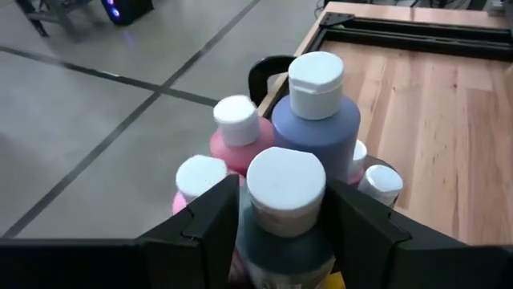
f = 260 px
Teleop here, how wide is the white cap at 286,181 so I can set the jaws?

I'd say 0.026m.

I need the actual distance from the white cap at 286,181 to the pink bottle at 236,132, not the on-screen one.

About 0.073m apart.

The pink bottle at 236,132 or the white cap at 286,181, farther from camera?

The pink bottle is the farther one.

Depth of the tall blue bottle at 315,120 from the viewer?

Around 0.137m.

